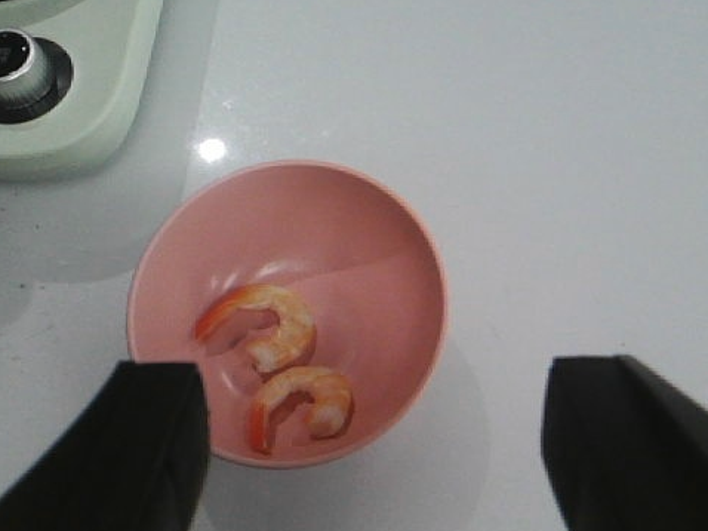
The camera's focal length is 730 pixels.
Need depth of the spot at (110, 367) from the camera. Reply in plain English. Along the camera's viewing axis, the spot at (110, 367) is 361 mm out.
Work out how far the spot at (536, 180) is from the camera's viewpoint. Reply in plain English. From where the picture was taken, the spot at (536, 180) is about 390 mm away.
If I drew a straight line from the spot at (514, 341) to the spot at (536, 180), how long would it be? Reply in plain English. The 3D distance between the spot at (514, 341) and the spot at (536, 180) comes to 91 mm.
